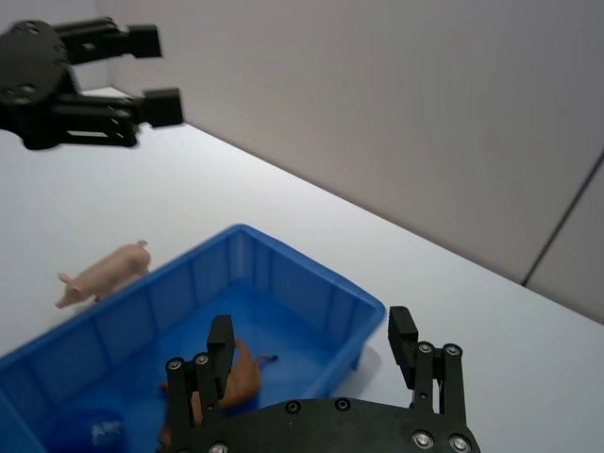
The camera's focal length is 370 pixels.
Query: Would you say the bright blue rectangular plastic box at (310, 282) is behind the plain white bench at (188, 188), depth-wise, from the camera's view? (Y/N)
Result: N
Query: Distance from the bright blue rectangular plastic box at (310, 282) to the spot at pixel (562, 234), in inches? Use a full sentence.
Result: The direct distance between the spot at pixel (562, 234) and the bright blue rectangular plastic box at (310, 282) works out to 11.3in.
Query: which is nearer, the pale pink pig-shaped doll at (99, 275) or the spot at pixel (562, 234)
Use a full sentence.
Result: Measured from the camera, the closer of the pale pink pig-shaped doll at (99, 275) and the spot at pixel (562, 234) is the pale pink pig-shaped doll at (99, 275).
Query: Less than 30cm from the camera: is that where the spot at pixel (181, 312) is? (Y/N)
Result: N
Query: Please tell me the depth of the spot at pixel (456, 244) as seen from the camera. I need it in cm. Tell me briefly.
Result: The spot at pixel (456, 244) is at a depth of 49.5cm.
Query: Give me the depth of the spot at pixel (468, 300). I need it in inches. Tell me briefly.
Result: The spot at pixel (468, 300) sits 16.8in from the camera.
